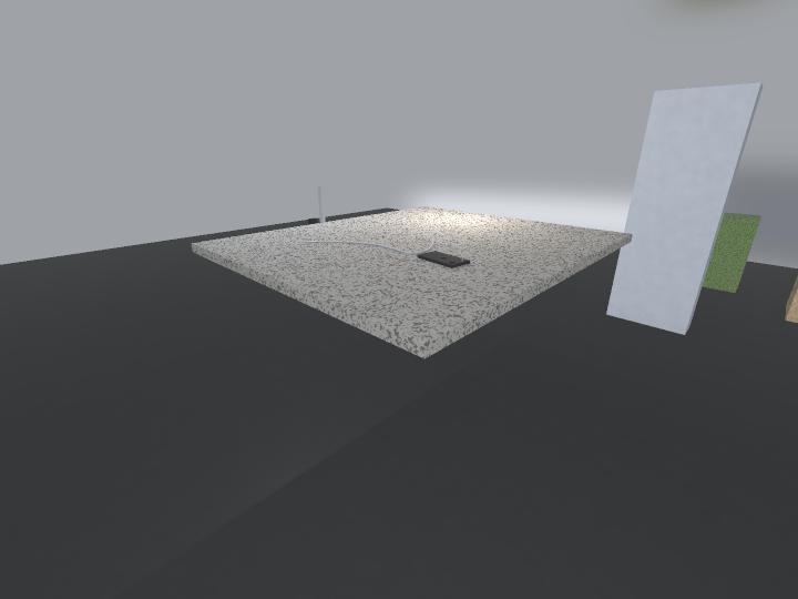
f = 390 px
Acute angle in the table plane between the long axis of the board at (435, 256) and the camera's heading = 40 deg
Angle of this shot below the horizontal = 21 deg
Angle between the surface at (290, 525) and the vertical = 90 deg
